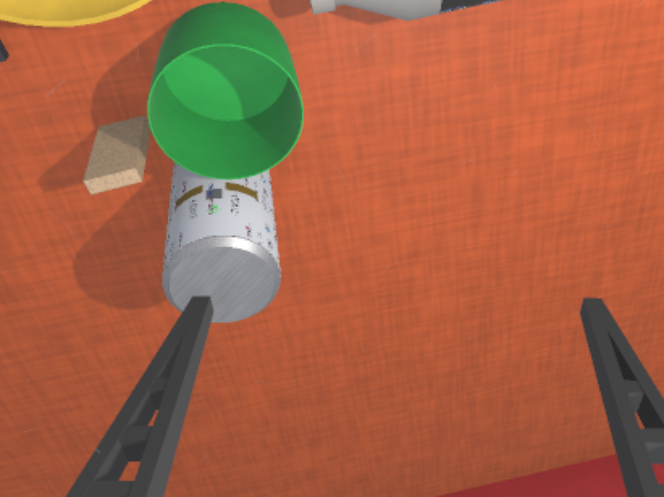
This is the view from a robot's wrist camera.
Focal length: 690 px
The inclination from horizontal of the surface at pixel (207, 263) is 0 degrees.
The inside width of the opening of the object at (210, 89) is 8 cm.
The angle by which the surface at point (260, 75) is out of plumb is 90 degrees.
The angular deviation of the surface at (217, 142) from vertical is 2 degrees.
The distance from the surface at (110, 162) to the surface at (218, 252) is 10 cm.
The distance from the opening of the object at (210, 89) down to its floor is 7 cm.
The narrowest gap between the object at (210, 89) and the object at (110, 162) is 2 cm.
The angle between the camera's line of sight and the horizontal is 50 degrees.
